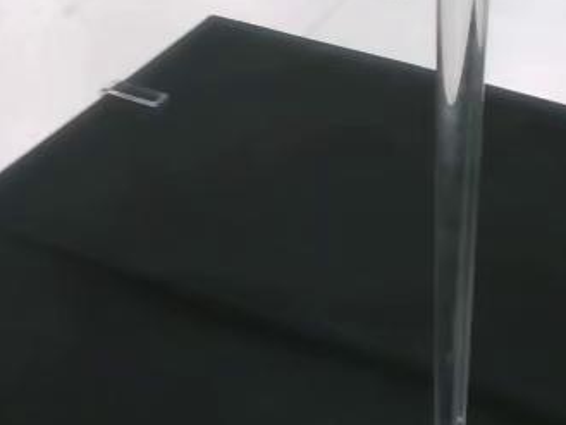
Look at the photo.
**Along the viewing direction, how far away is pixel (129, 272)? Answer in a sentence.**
The distance between the lens and pixel (129, 272) is 24.7 inches.

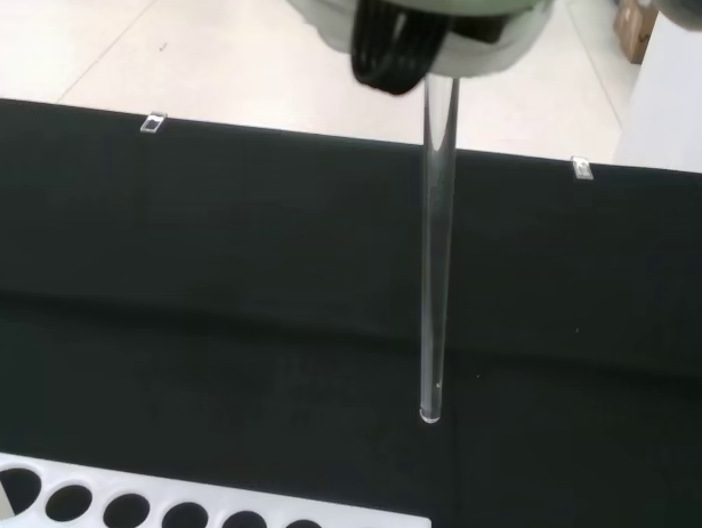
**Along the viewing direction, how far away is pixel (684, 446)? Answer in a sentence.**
The distance between the lens and pixel (684, 446) is 19.7 inches.

